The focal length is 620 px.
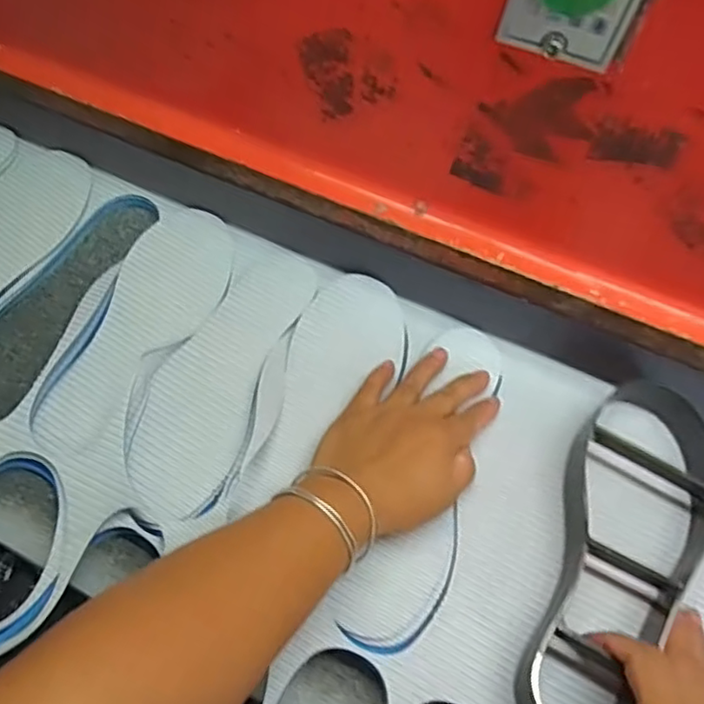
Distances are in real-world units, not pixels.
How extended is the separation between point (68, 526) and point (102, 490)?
32 millimetres

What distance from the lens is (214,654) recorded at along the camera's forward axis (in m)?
0.263

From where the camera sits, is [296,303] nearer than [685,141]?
No

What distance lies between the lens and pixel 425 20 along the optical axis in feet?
1.274

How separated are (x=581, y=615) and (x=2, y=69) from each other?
0.615 metres

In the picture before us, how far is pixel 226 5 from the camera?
1.400 ft

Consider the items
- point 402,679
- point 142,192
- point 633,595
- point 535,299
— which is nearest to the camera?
point 402,679

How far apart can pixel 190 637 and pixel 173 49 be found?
0.413m

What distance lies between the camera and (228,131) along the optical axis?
0.487 meters

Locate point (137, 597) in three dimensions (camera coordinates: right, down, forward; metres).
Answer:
(-0.096, 0.110, 0.258)

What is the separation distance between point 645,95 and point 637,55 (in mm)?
22

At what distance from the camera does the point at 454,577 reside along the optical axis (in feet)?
1.322

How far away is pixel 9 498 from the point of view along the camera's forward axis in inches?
15.66

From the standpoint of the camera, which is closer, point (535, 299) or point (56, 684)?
point (56, 684)

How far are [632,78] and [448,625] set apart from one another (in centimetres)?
32.3

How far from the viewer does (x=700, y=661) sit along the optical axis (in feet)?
1.218

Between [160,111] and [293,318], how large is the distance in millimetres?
189

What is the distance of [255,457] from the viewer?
418 mm

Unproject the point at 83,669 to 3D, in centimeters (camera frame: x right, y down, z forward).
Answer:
(-10.5, 12.5, 21.9)

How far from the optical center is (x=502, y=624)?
38.7 centimetres

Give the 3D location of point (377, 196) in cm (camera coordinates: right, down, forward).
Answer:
(1.6, -10.9, 47.3)

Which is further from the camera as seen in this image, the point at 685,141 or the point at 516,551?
the point at 516,551

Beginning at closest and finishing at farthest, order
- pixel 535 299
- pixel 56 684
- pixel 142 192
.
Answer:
pixel 56 684, pixel 535 299, pixel 142 192
